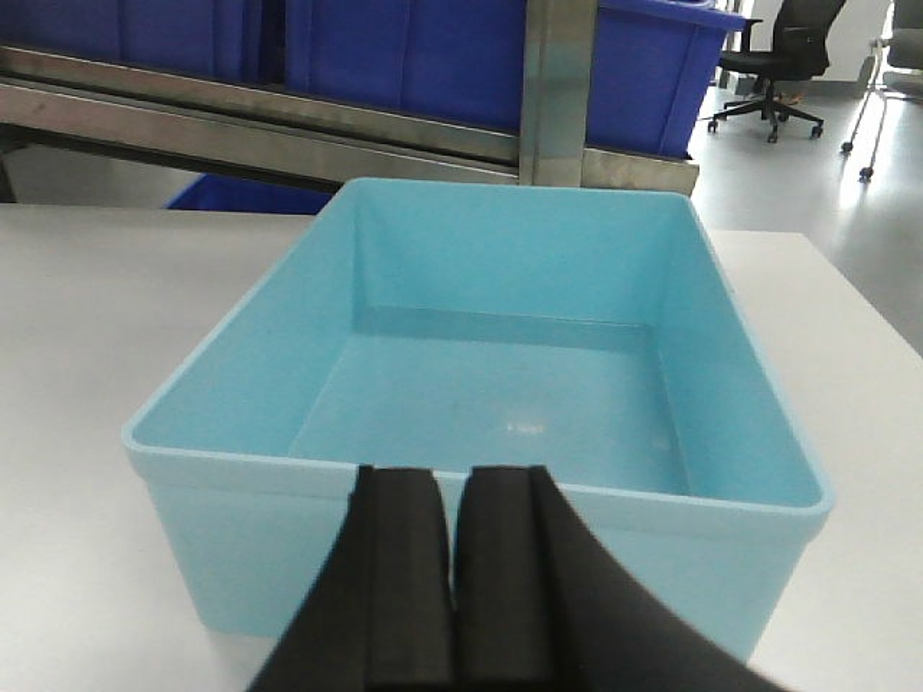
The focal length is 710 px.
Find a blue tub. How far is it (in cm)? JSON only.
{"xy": [506, 391], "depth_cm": 45.6}
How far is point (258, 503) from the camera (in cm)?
25.1
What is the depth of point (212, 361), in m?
0.305
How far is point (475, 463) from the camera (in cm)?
39.7
